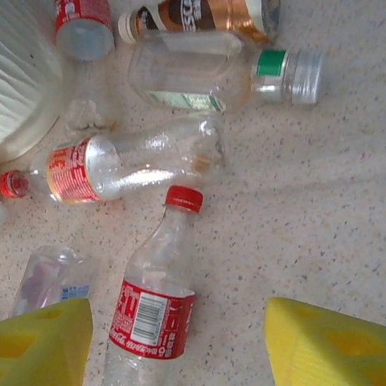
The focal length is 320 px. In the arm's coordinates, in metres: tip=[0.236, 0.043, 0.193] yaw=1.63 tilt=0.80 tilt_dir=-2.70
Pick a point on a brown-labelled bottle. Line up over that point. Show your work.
Brown-labelled bottle: pixel (195, 16)
Where the gripper would land: (256, 292)
Error right in the image ≈ -0.026 m
Error up in the image ≈ 0.233 m
Image right, in the arm's axes = (cos(yaw), sin(yaw)) = (cos(1.63), sin(1.63)) = (-0.059, 0.998)
Image up, in the arm's axes = (-sin(yaw), cos(yaw)) = (-0.998, -0.059)
Move = error right × image right + error up × image up = -0.026 × (-0.059, 0.998) + 0.233 × (-0.998, -0.059) = (-0.231, -0.040) m
Target = tip + move = (0.236, 0.043) + (-0.231, -0.040) = (0.005, 0.003) m
Distance to move = √((-0.231)² + (-0.040)²) = 0.234 m
Lined up already (within 0.02 m)? 0.234 ≥ 0.02, so no
